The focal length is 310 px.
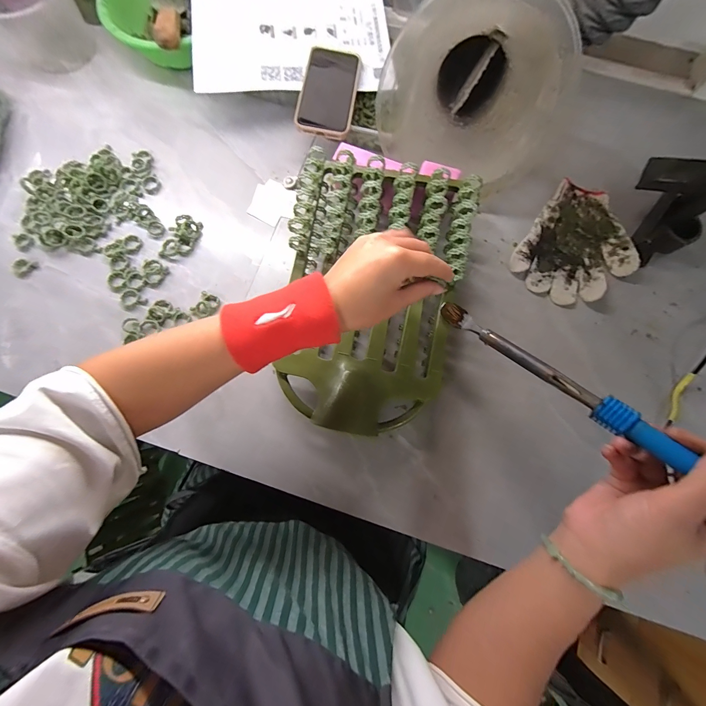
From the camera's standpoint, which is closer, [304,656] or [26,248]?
[304,656]

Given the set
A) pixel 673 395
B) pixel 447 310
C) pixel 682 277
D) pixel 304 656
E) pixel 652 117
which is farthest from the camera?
pixel 652 117

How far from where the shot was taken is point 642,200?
0.498m

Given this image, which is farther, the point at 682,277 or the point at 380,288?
the point at 682,277

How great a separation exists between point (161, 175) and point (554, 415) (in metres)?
0.659

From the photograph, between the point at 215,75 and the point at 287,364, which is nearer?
the point at 287,364

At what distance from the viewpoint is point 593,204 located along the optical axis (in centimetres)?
47.0

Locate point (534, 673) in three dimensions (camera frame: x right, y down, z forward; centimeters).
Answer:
(15.5, 27.4, 26.4)

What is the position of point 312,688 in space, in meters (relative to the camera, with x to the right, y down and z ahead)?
(-0.026, 0.213, 0.197)

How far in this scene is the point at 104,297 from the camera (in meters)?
0.431

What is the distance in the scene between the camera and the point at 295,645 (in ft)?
0.722

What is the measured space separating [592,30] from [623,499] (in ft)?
1.942

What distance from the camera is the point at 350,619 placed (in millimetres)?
275

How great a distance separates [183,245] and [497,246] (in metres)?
0.462

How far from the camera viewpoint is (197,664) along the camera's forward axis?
0.589ft

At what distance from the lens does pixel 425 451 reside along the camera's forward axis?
1.288 feet

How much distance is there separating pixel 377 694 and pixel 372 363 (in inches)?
10.59

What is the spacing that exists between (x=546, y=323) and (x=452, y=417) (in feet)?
0.646

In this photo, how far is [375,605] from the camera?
0.974 ft

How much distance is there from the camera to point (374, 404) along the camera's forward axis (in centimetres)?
34.5

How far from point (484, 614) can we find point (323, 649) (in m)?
0.165

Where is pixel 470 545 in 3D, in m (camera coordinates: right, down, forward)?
(0.137, 0.225, 0.361)

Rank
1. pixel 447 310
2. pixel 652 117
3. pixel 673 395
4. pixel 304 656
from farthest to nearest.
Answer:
1. pixel 652 117
2. pixel 673 395
3. pixel 447 310
4. pixel 304 656
